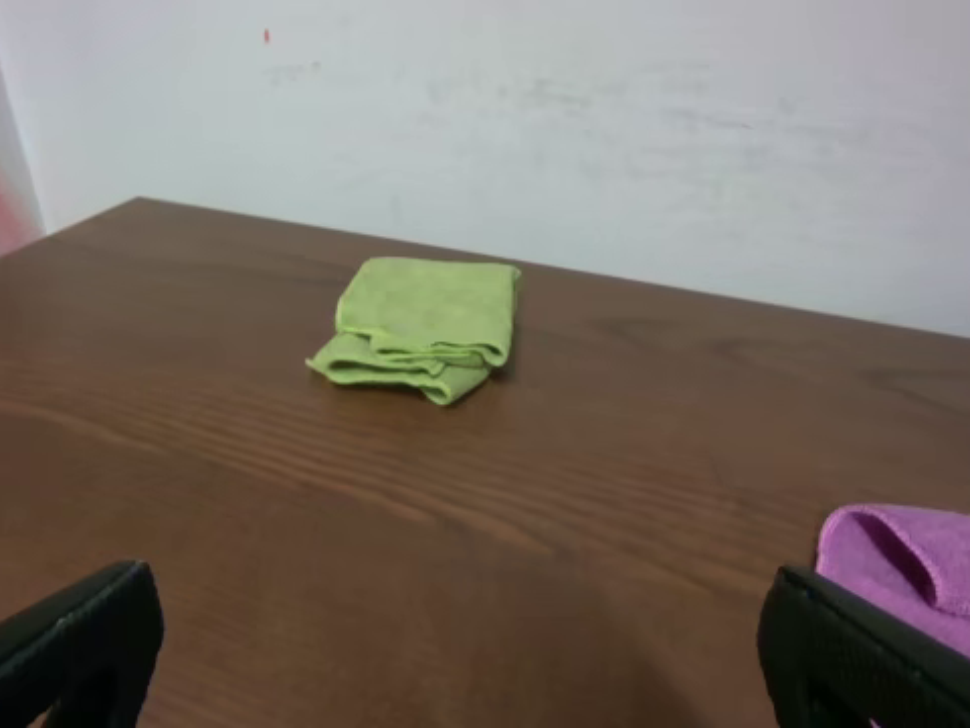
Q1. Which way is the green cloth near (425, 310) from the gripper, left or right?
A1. left

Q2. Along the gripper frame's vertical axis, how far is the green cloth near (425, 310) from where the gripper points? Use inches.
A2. 3.7 down

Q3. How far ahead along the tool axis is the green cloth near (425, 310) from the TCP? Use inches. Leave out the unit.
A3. 13.8

